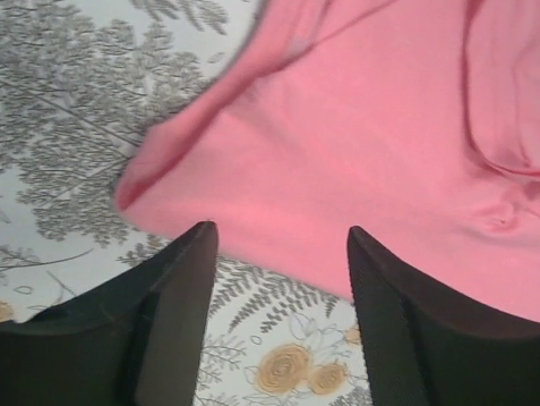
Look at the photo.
Looking at this photo, is point (451,238) farther from the camera than point (18,60)?
Options: No | Yes
Yes
Point (511,184) and point (451,238): distance?
Options: 11cm | 6cm
6cm
How far away from the viewer does point (390,72) sit?
Options: 11cm | 24cm
24cm
does the camera sit more than 51cm from point (320,51)
Options: No | Yes
No
How much distance lies between point (380,43) and point (320,51), point to point? Roughly is fine.
4cm
Say the depth of point (380,43).
Options: 23cm | 16cm
23cm
